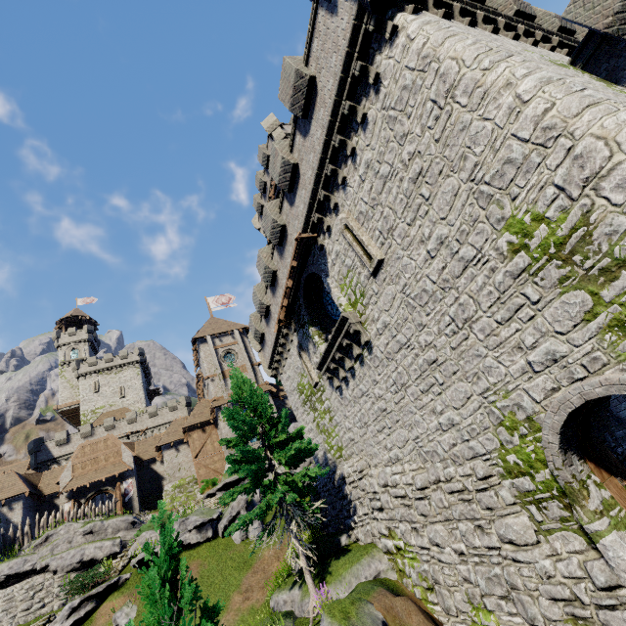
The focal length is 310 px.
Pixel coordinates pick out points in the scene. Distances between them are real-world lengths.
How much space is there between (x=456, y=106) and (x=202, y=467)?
116 ft

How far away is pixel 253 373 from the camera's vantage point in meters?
36.8

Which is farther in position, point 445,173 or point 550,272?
point 445,173

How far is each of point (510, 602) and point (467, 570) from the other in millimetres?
1174

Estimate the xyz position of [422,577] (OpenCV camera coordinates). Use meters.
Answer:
(3.44, 8.33, 9.86)

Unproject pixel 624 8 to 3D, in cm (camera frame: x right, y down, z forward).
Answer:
(683, -668, 686)

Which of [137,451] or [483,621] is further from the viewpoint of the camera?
[137,451]

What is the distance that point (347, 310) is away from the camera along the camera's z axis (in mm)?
12062

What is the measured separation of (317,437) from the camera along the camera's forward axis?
17922mm

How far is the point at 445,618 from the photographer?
9.00 m

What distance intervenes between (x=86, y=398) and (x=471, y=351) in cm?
6560

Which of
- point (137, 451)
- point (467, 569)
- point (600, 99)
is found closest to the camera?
point (600, 99)

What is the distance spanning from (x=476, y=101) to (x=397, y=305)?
536 centimetres

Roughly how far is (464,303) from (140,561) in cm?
2254

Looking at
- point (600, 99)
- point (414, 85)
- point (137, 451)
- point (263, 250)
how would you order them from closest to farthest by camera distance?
point (600, 99)
point (414, 85)
point (263, 250)
point (137, 451)

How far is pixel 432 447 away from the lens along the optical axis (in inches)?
378

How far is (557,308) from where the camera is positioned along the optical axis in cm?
588

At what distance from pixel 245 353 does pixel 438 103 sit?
33.5m

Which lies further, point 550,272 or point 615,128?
point 550,272

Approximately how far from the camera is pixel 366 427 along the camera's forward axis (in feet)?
42.3

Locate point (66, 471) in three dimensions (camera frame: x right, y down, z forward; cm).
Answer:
(-2488, 1601, 3153)

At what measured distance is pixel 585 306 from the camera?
18.0 feet

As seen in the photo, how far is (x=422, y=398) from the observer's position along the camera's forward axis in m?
9.61
